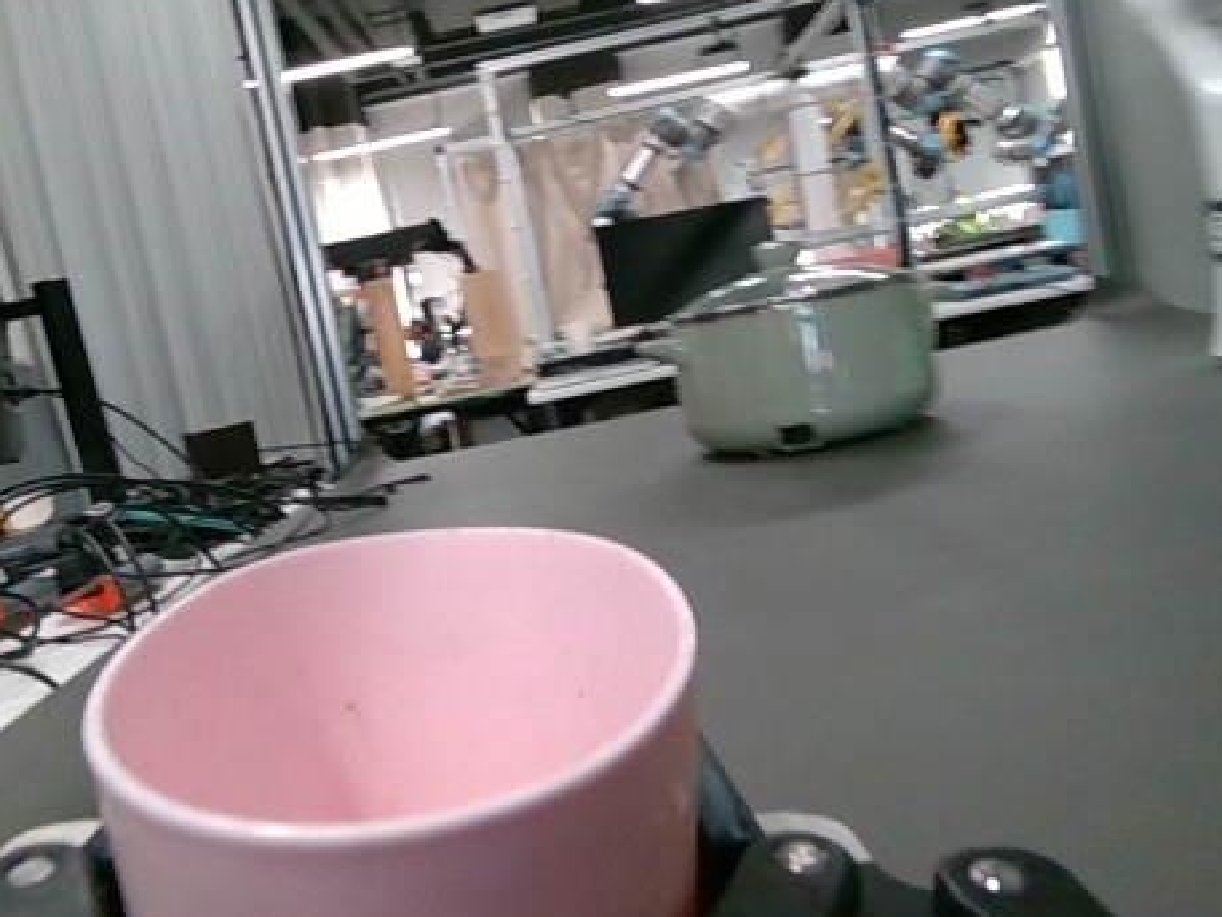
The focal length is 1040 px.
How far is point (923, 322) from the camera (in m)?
0.948
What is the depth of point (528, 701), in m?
0.142
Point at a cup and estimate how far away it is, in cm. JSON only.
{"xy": [394, 795], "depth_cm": 14.4}
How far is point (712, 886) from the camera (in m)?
0.113
